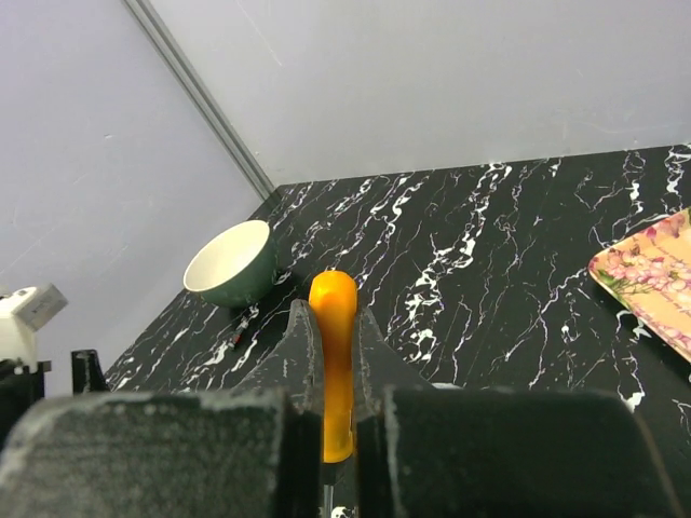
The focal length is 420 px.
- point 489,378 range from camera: 379 millimeters
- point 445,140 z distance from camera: 649 millimeters
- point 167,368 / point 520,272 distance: 507 millimeters
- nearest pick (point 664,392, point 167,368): Point 664,392
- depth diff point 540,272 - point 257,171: -495 millimeters
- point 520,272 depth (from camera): 452 millimeters
